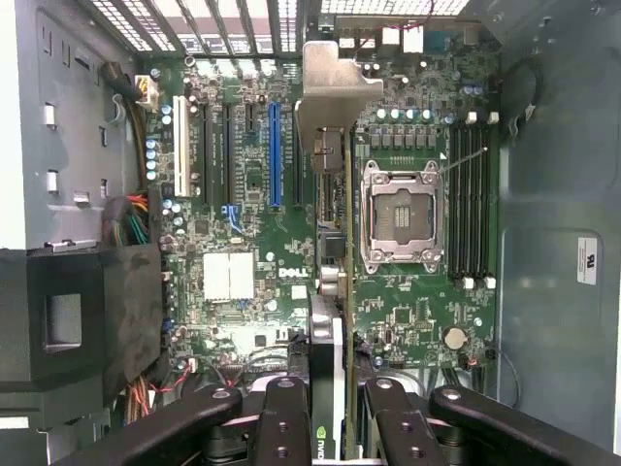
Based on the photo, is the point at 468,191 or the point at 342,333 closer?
the point at 342,333

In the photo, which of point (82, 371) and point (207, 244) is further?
point (207, 244)

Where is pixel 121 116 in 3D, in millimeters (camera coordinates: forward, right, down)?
(297, -147, -95)

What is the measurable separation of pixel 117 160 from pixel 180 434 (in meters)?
0.28

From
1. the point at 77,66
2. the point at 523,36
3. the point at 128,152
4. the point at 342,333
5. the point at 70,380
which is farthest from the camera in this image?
the point at 128,152

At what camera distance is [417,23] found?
31.5cm

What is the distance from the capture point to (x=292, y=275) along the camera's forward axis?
351 mm

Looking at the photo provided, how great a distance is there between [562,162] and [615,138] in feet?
0.18

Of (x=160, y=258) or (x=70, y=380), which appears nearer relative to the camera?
(x=70, y=380)

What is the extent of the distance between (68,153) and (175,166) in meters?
0.10

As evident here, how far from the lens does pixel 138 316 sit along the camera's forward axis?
0.28 metres

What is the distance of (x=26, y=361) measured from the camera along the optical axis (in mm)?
200

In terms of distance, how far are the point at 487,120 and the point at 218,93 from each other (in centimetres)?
24.1

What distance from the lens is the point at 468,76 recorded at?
34.8 centimetres

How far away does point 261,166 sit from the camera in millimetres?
345

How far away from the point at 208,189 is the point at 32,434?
0.21 meters

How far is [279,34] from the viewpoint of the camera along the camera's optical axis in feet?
0.98

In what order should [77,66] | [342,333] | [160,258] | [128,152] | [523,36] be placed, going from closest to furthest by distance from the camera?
1. [342,333]
2. [77,66]
3. [523,36]
4. [128,152]
5. [160,258]

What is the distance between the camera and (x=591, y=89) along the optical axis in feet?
0.77

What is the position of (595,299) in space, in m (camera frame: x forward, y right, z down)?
(0.233, 0.176, 0.038)

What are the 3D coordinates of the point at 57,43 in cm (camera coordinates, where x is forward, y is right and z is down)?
(22.9, -15.3, -11.8)

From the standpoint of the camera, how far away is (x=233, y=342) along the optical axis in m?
0.35

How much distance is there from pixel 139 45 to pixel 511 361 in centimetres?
41.8
